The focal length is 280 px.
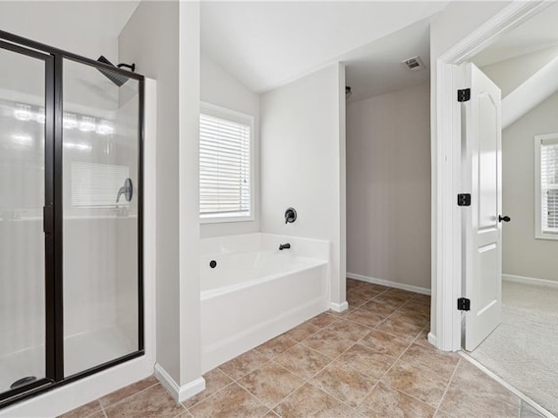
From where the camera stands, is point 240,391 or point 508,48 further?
point 508,48

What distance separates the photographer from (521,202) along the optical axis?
12.8 feet

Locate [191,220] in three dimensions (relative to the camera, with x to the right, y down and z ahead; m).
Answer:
(-0.52, 0.07, 1.65)

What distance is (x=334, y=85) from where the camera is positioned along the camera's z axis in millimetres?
2872

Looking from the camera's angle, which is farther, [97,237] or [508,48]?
[508,48]

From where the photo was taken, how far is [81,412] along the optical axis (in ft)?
4.87

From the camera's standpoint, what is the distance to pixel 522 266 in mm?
3919

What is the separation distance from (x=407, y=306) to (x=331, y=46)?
2.73 metres

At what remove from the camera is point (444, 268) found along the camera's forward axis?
210 cm

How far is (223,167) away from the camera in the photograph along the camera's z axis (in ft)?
11.0

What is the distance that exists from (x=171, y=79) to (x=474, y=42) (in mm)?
1917

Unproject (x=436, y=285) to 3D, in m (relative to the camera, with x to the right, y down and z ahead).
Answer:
(1.19, 0.58, 2.15)

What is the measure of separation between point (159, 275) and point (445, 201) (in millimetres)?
2065

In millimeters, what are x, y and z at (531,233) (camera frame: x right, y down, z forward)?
(3386, 323, 3838)

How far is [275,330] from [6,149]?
230cm

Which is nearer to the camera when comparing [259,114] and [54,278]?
[54,278]

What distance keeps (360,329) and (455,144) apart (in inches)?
65.8

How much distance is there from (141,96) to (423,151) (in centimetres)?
311

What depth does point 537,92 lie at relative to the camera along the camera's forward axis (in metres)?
3.37

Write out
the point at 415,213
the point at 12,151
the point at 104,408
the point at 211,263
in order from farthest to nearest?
the point at 415,213 > the point at 211,263 > the point at 12,151 > the point at 104,408

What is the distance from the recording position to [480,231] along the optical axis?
2.16m

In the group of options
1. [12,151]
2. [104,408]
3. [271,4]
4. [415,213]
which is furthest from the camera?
[415,213]

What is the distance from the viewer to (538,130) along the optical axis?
3.74m
